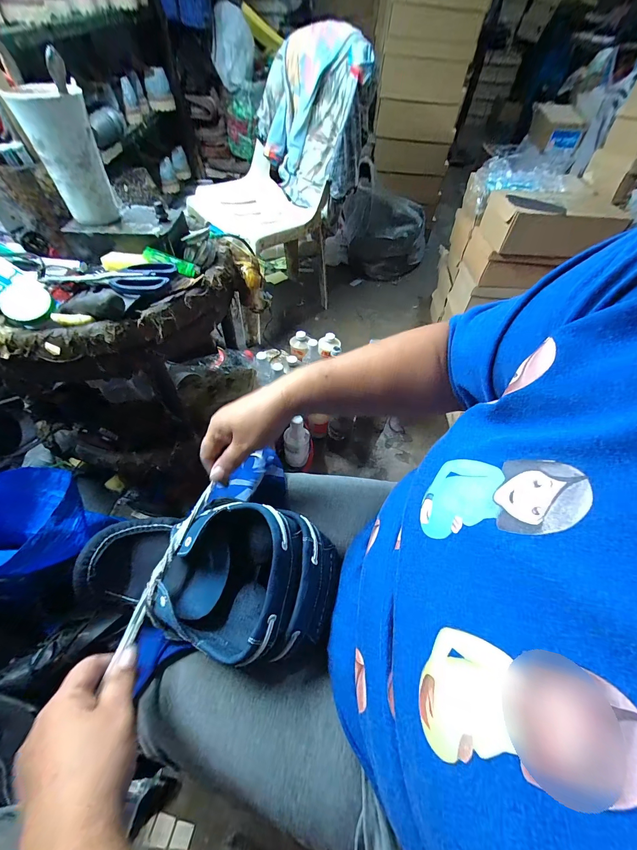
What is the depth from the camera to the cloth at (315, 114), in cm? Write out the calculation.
Edges: (332, 20), (299, 207)
True span across the line of sight ≈ 58.6 cm
Span in pixels = sqrt((332 - 299)^2 + (207 - 20)^2) = 190 px
Focal length ≈ 320 px
Depth = focal length * true span / span in pixels = 320 * 58.6 / 190 = 98.7 cm
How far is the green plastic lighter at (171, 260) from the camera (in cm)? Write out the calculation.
Edges: (143, 251), (200, 274)
True span across the line of sight ≈ 9.1 cm
Span in pixels = sqrt((200 - 143)^2 + (274 - 251)^2) = 61 px
Depth = focal length * true span / span in pixels = 320 * 9.1 / 61 = 47.7 cm
